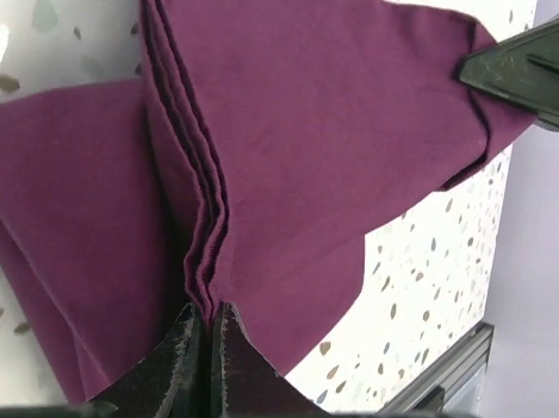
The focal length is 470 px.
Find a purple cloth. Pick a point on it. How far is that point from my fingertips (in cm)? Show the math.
Where the fingertips would meet: at (213, 307), depth: about 14.8 cm
Purple cloth: at (298, 110), depth: about 20.7 cm
Forward = object depth - fingertip depth = 20.7 - 14.8 = 5.9 cm
Right of the fingertips: about 3.5 cm
Down from the fingertips: about -7.8 cm
Straight-line distance = sqrt(forward^2 + right^2 + down^2) = sqrt(5.9^2 + 3.5^2 + (-7.8)^2) = 10.4 cm
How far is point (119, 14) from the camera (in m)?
0.233
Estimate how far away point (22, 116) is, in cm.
18.9
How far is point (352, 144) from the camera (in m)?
0.215
